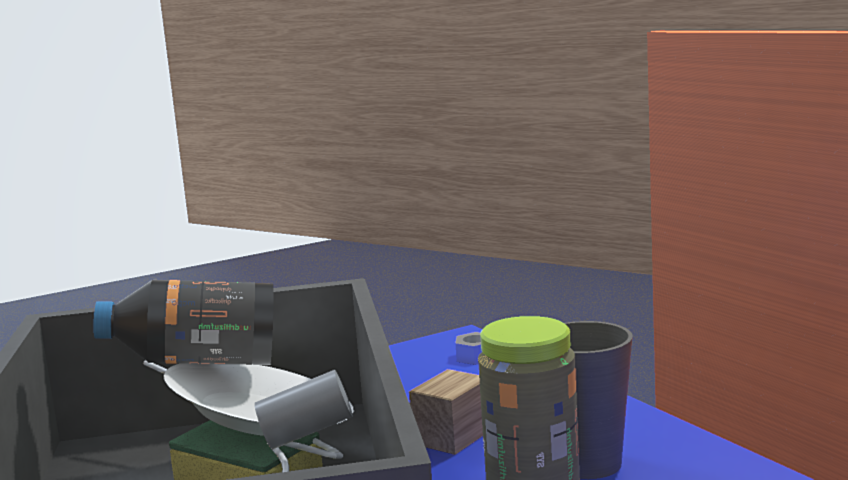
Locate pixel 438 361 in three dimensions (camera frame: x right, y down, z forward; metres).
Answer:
(0.015, 0.125, 1.094)

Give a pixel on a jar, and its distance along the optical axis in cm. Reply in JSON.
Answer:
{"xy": [528, 400], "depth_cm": 73.0}

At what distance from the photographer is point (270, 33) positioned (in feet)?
18.47

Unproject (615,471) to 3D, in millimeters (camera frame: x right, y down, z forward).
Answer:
(148, 179, 823)

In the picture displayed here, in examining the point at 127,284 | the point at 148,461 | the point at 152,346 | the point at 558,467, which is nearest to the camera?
the point at 558,467

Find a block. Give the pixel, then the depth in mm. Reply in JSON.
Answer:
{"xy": [448, 411], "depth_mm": 867}

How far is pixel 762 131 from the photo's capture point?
1138 mm

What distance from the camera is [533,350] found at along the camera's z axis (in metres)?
0.72

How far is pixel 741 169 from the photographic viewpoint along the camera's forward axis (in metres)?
1.18

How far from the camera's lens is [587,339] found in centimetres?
85.0

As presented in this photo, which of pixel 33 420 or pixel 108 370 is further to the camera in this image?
pixel 108 370

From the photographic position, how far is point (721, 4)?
415.6cm

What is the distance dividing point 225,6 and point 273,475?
17.954ft

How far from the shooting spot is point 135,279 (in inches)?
203.95

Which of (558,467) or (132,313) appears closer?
(558,467)

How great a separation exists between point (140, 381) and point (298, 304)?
0.16 m

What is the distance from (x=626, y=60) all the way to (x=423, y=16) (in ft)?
3.50

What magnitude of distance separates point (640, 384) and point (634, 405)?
2.54 meters

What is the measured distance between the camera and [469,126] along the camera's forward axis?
5.00 m
